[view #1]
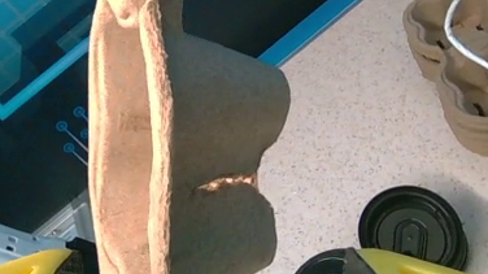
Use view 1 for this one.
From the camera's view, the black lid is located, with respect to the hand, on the right.
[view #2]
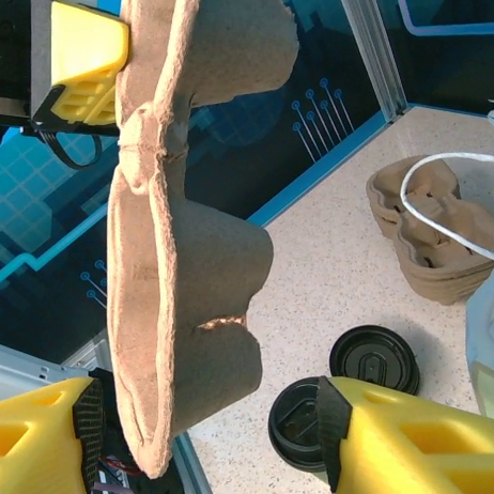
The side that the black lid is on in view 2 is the right.
